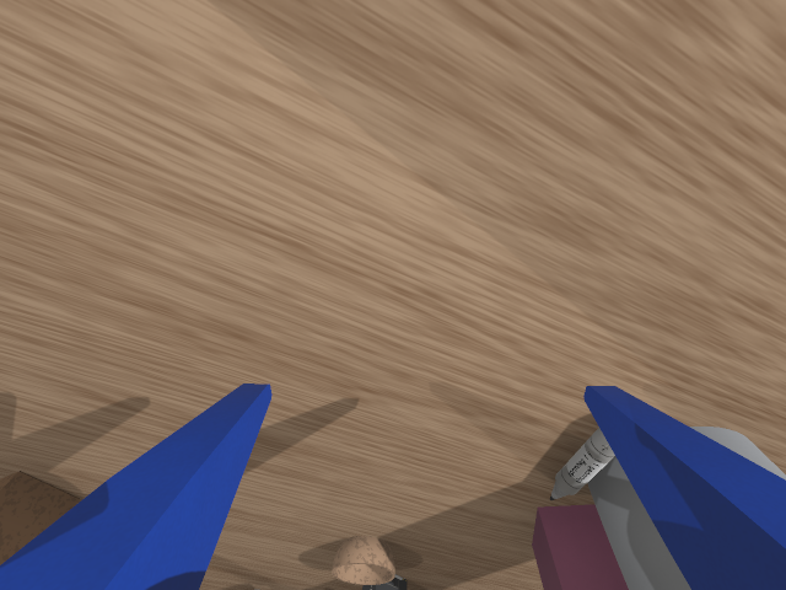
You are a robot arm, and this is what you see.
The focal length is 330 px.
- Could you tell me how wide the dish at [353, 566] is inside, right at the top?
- about 4.9 centimeters
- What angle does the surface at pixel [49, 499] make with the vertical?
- about 0°
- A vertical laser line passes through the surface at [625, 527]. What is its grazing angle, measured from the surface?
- about 2°
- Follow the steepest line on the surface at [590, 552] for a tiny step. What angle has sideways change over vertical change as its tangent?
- about 0°
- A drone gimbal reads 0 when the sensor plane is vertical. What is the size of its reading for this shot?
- about 55°
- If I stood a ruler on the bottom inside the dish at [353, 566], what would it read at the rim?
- about 1.6 centimeters
